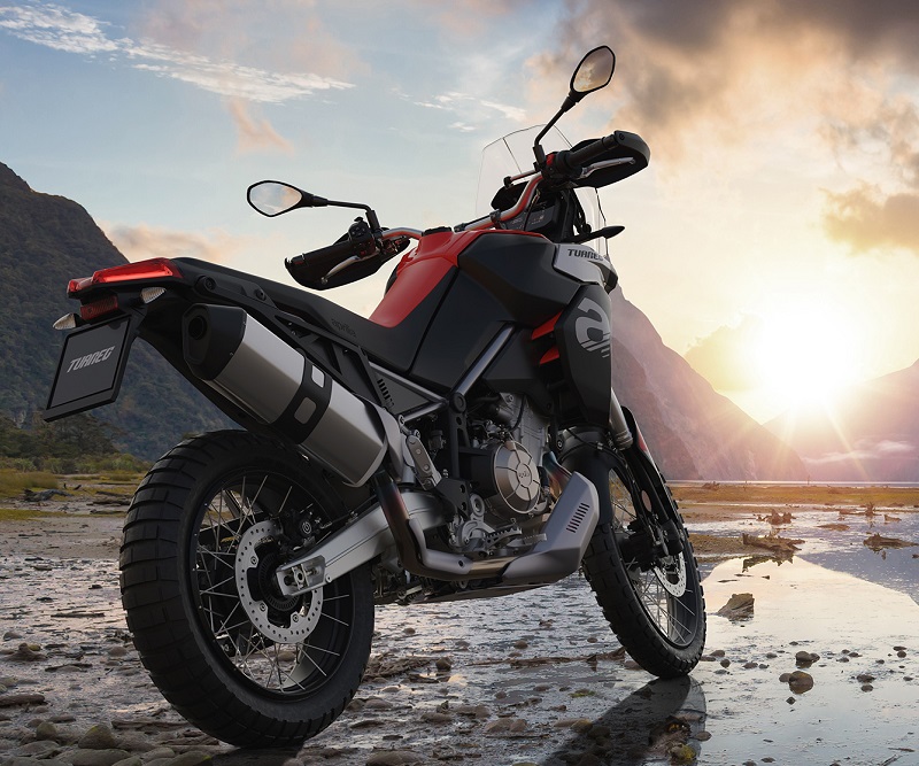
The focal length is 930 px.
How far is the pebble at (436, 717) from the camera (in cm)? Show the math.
Edges: (421, 715), (452, 720)
True size ≈ 12.4 cm
Size in the image = √((452 − 421)² + (720 − 715)²) = 31 px
Depth = focal length × true size ÷ size in the image = 930 × 12.4 ÷ 31 = 372.0 cm
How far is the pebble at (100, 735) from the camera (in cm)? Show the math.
Edges: (78, 744), (117, 741)
True size ≈ 14.0 cm
Size in the image = √((117 − 78)² + (744 − 741)²) = 39 px
Depth = focal length × true size ÷ size in the image = 930 × 14.0 ÷ 39 = 333.8 cm
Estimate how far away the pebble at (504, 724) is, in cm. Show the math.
Edges: (487, 725), (527, 725)
True size ≈ 15.4 cm
Size in the image = 527 − 487 = 40 px
Depth = focal length × true size ÷ size in the image = 930 × 15.4 ÷ 40 = 358.1 cm
